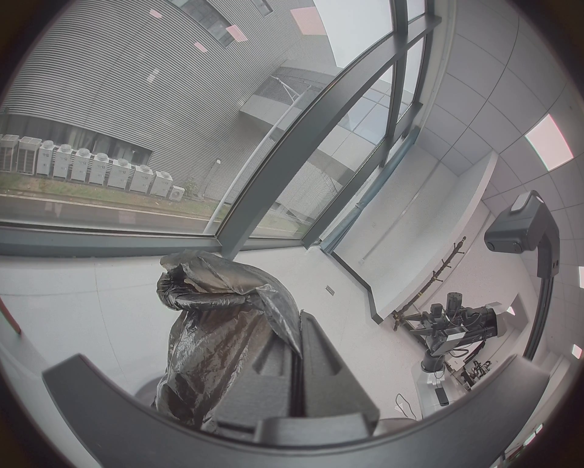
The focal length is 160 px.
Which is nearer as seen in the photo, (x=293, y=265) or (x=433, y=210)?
(x=293, y=265)

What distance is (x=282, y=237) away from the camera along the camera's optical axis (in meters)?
1.65

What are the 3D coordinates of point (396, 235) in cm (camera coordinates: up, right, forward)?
(-2.7, 182.1, 243.6)

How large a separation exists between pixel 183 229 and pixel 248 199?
362 mm

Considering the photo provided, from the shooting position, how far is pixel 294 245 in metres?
1.88

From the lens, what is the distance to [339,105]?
25.57 inches

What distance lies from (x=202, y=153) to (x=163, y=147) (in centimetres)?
15.2

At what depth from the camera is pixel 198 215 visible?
70.0cm

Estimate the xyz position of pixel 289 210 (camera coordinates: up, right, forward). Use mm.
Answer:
(204, -19, 1371)

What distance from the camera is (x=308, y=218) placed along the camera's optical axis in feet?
5.92

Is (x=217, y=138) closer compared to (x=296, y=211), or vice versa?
(x=217, y=138)

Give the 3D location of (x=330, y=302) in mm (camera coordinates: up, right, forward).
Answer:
(-602, 342, 1314)

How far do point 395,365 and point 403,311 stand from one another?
129.7 cm

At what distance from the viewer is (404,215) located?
238.0cm

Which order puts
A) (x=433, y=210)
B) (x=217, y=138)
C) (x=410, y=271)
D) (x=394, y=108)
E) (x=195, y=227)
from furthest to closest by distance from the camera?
(x=433, y=210) → (x=410, y=271) → (x=394, y=108) → (x=195, y=227) → (x=217, y=138)

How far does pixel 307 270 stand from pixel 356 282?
1.39 meters

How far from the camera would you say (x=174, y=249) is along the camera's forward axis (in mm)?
599

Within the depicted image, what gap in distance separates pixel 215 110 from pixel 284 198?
31.07 inches

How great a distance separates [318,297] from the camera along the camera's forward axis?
124.6cm

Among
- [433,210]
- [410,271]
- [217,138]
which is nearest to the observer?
[217,138]

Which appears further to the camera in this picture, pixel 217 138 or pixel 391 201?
pixel 391 201

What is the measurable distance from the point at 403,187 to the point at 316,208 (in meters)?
1.87

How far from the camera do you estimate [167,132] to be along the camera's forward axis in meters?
0.37
